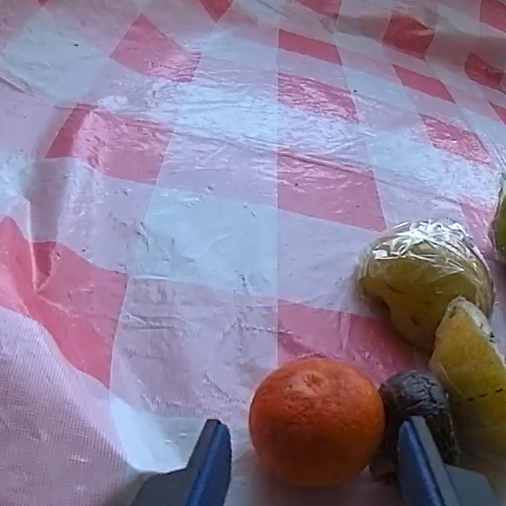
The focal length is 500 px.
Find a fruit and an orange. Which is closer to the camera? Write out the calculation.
Fruit: at (495, 412), depth ≈ 14.6 cm
Orange: at (317, 419), depth ≈ 12.4 cm
Compare the depths: 12.4 < 14.6
Answer: orange
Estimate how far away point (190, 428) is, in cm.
14.7
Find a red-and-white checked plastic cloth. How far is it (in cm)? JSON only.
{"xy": [110, 135], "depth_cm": 22.2}
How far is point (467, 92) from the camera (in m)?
0.466
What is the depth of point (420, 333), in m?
0.195
